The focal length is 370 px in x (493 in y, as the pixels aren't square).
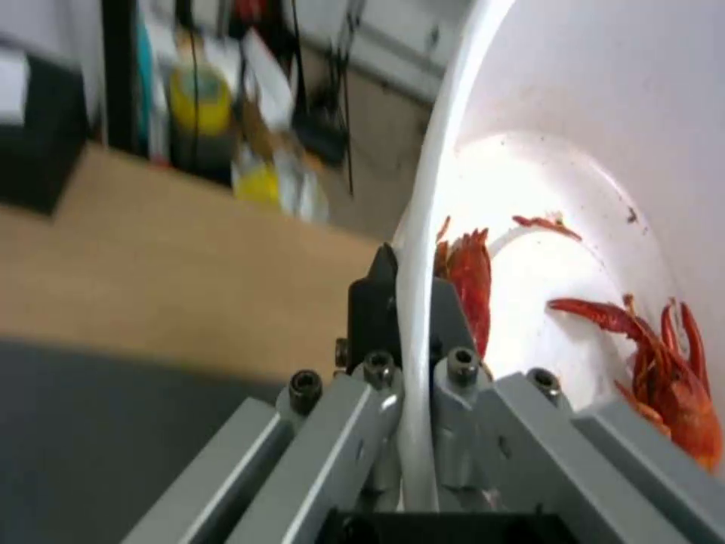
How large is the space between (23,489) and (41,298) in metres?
0.157

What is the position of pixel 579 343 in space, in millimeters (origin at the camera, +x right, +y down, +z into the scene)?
(133, 33, 222)

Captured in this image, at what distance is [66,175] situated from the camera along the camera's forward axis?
1.548 feet

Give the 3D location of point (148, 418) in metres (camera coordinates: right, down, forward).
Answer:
(-0.232, 0.118, 0.390)

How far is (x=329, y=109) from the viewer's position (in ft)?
6.672

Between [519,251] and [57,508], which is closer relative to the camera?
[519,251]

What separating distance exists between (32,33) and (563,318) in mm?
718

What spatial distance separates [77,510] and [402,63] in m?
2.607

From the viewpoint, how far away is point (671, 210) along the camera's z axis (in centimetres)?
21.9

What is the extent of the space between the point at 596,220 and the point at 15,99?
1.868 ft

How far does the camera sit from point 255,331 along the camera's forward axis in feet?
1.613

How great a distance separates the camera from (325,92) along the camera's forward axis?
2.136m

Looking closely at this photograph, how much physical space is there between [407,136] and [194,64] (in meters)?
1.731

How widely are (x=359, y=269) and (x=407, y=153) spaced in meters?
1.805

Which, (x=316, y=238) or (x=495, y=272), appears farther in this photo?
(x=316, y=238)

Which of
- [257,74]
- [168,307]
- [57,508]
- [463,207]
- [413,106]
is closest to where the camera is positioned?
[463,207]

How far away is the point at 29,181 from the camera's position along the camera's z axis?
400 millimetres

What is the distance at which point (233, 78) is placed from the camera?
1012mm

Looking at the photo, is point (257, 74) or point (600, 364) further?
point (257, 74)

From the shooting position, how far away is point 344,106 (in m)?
2.210

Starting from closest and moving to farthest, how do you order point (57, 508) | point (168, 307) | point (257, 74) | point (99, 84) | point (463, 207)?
point (463, 207) < point (57, 508) < point (168, 307) < point (99, 84) < point (257, 74)

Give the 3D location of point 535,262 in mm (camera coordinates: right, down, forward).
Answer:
(106, -5, 223)

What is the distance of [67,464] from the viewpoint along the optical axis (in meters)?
0.344
